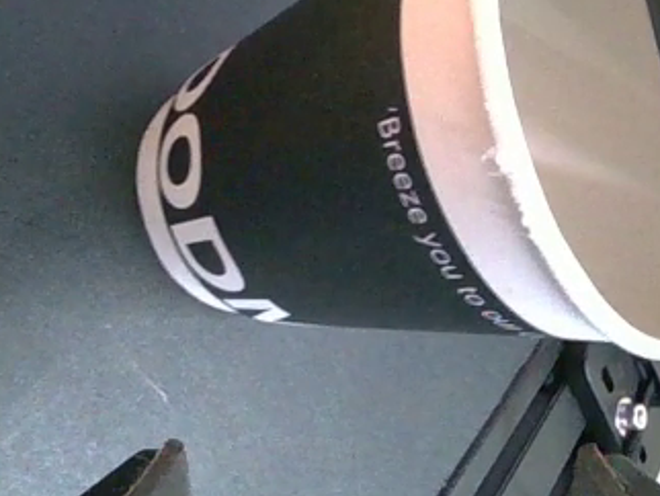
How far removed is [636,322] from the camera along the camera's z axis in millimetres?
115

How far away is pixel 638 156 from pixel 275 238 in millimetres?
62

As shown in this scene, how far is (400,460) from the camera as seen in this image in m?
0.23

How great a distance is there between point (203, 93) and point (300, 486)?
0.10 meters

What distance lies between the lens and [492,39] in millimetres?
97

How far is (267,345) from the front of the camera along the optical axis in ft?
0.68

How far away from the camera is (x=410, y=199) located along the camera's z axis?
11.2cm

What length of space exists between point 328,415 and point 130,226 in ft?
0.24

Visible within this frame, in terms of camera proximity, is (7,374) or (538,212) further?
(7,374)

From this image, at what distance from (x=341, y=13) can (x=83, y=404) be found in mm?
100

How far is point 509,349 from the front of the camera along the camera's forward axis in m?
0.28

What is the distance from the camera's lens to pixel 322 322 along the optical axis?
0.16 meters

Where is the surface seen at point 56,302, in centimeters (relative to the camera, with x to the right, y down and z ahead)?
(-5.7, 1.1, 17.1)

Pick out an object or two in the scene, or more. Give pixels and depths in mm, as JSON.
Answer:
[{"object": "black paper cup", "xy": [337, 216], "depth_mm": 126}]

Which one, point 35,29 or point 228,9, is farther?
point 228,9

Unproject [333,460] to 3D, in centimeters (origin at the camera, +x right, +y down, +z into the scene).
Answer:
(0.1, 5.6, 21.7)

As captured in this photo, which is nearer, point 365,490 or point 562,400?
point 365,490

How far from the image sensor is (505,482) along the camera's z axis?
0.27 metres
